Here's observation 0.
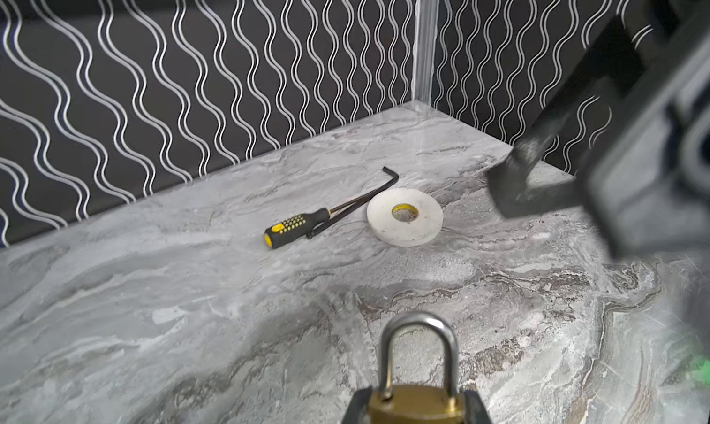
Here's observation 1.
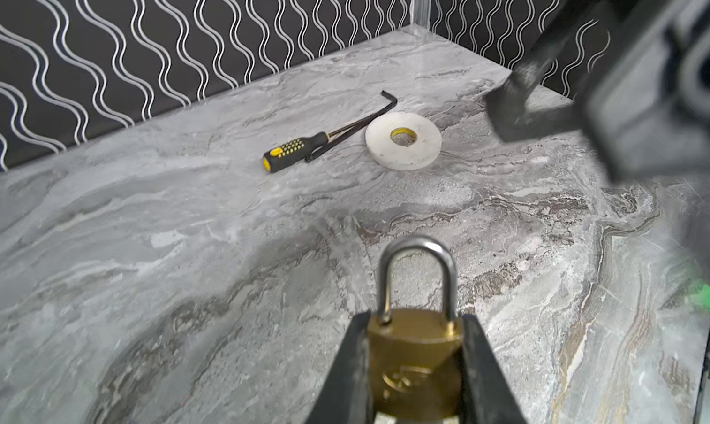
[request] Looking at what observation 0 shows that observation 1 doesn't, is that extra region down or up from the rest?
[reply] up
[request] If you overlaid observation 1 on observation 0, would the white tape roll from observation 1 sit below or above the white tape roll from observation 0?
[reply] above
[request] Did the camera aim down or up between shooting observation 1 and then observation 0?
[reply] up
